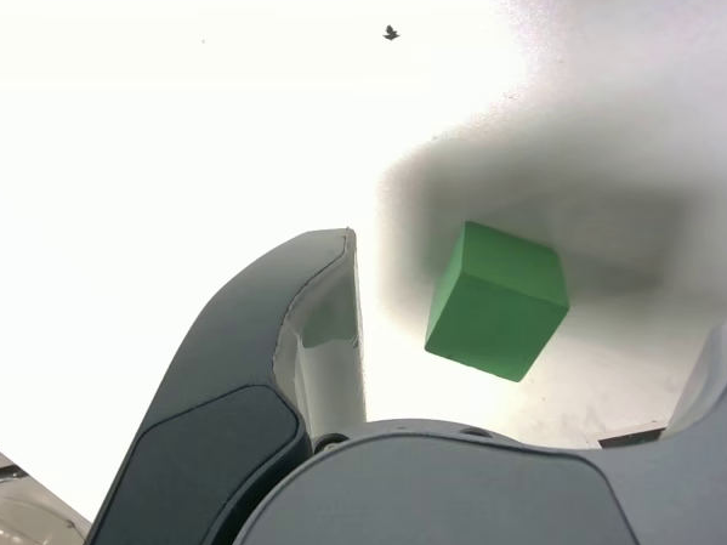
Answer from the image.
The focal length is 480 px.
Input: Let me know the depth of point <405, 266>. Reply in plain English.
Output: 215 mm or so.
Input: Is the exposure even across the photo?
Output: No, the left side is washed out to white while the right side is greyer and shadowed.
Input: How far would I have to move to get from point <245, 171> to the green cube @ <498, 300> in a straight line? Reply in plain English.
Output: The distance is about 119 mm.
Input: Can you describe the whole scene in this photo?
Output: A green cube rests on a pale, brightly lit surface, with a soft shadow spreading around it. Grey gripper parts fill the lower part of the view, with a curved finger on the left. A small dark mark is visible on the surface near the top.
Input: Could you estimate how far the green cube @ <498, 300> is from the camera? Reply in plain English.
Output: The green cube @ <498, 300> sits about 168 mm away.
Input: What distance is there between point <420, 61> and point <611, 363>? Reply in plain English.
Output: Roughly 159 mm.
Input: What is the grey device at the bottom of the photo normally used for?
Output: It is a gripper, used for grasping and holding objects.
